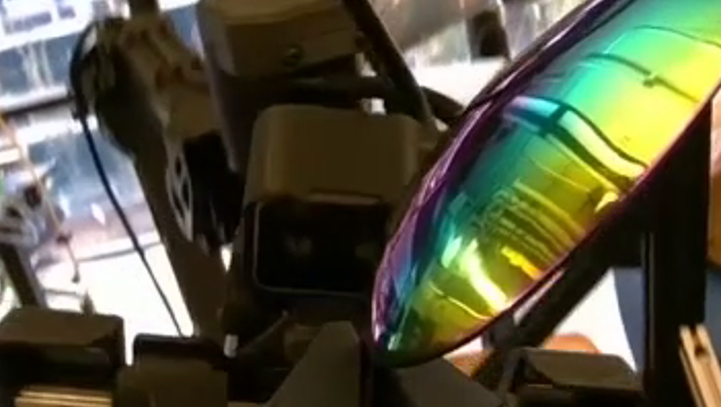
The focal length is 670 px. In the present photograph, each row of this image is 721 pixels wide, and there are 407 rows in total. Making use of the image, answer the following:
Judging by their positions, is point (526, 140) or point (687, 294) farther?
point (687, 294)

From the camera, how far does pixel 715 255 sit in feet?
4.27

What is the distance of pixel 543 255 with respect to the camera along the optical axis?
80mm

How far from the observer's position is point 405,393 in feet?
0.26

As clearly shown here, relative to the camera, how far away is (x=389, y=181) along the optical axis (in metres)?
0.19

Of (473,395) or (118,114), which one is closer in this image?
(473,395)

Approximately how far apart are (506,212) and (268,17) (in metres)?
0.16

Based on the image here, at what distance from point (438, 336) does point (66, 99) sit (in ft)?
11.21

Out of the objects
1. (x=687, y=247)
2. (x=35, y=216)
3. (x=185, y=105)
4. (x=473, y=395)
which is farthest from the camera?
(x=35, y=216)

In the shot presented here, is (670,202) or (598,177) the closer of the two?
(598,177)

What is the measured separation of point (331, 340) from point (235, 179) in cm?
19.8

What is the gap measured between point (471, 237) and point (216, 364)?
117 mm

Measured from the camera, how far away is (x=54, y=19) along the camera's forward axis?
3016 millimetres

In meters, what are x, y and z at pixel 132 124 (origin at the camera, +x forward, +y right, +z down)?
(0.445, -0.156, -0.054)

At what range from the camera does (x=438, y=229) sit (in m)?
0.09

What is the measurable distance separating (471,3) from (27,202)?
5.113ft

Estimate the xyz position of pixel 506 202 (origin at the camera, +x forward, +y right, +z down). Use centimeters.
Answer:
(8.2, 1.7, 0.0)

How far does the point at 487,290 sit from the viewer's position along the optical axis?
82 millimetres

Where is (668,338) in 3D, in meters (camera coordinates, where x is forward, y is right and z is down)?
(0.541, 0.240, 0.106)

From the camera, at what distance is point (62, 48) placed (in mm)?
3065

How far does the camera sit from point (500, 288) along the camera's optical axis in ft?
0.27

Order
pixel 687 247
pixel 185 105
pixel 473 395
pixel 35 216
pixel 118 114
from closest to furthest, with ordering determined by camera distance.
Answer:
pixel 473 395 < pixel 185 105 < pixel 118 114 < pixel 687 247 < pixel 35 216
